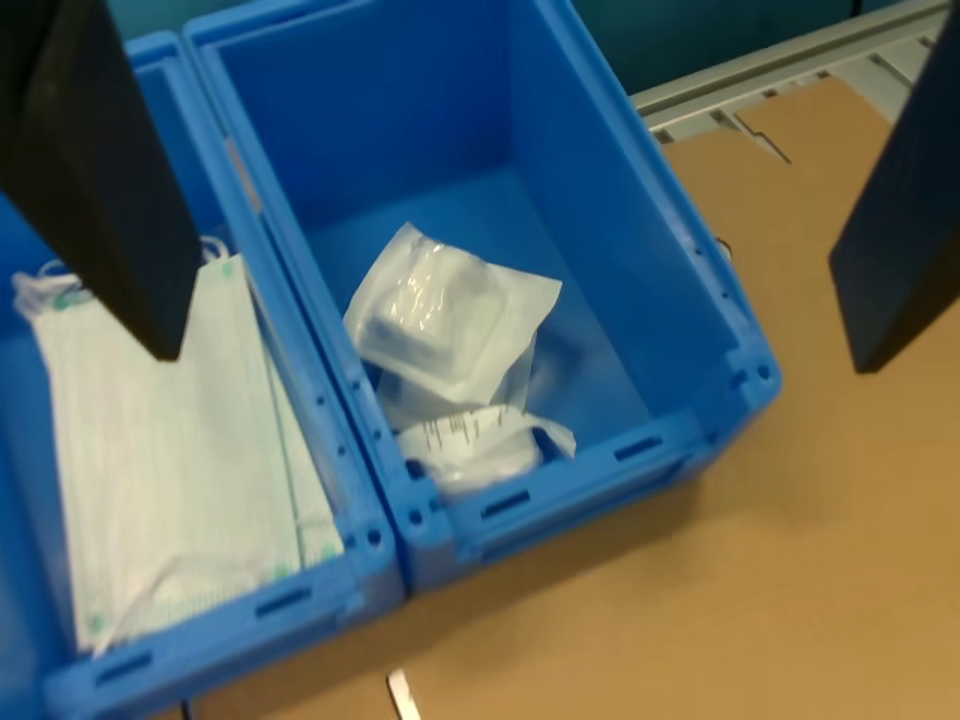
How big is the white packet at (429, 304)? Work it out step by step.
Real size ≈ 7.9 cm
Edge pixels: (368, 273), (522, 351)
Apparent size = √((522 - 368)² + (351 - 273)²) = 173 px
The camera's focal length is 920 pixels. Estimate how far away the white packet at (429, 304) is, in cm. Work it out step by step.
Distance = focal length × real size / apparent size = 920 × 7.9 / 173 = 42.0 cm
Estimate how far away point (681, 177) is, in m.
0.549
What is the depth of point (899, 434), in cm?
44.2
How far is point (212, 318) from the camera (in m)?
0.452
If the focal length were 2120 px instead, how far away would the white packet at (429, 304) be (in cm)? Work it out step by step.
Distance = focal length × real size / apparent size = 2120 × 7.9 / 173 = 96.8 cm
